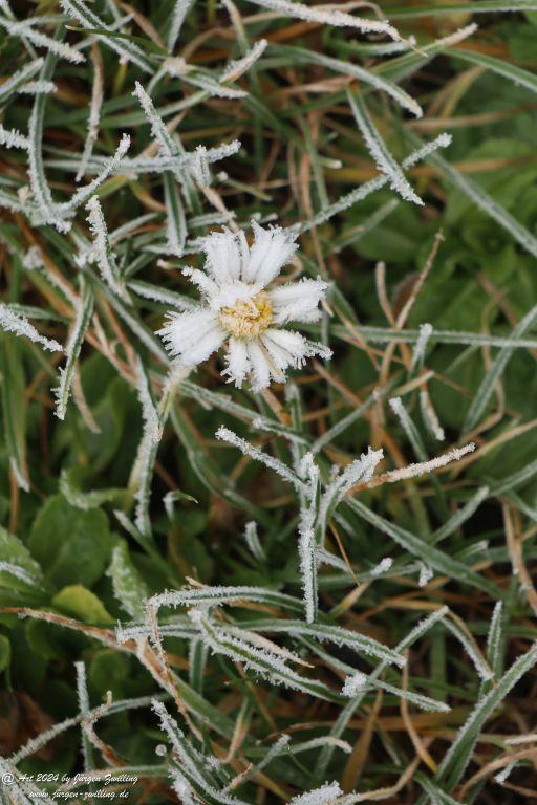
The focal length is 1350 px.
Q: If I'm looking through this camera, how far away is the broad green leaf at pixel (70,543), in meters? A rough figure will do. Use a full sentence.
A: Along the camera's viewing axis, the broad green leaf at pixel (70,543) is 0.20 meters out.
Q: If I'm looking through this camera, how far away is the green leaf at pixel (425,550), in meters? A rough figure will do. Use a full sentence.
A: Along the camera's viewing axis, the green leaf at pixel (425,550) is 0.20 meters out.
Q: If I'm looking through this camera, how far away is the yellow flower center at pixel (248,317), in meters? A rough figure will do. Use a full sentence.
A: Along the camera's viewing axis, the yellow flower center at pixel (248,317) is 0.17 meters out.
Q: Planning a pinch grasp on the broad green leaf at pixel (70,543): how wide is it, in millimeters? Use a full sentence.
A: The width across the broad green leaf at pixel (70,543) works out to 12 millimeters.
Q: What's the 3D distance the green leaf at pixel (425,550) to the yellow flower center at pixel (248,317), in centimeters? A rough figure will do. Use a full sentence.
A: The green leaf at pixel (425,550) and the yellow flower center at pixel (248,317) are 5 centimeters apart.
